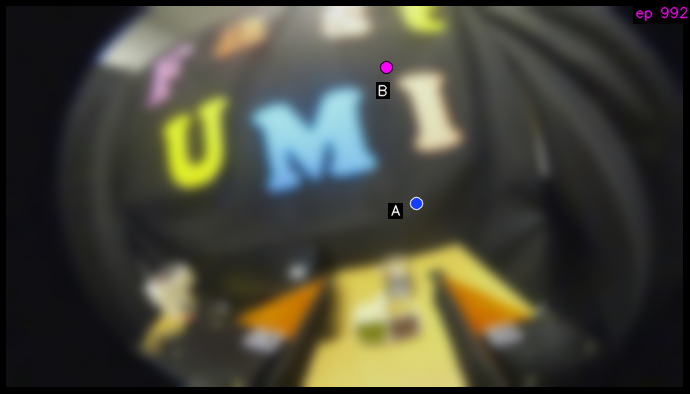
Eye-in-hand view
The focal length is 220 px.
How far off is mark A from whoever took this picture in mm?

653 mm

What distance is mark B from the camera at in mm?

557 mm

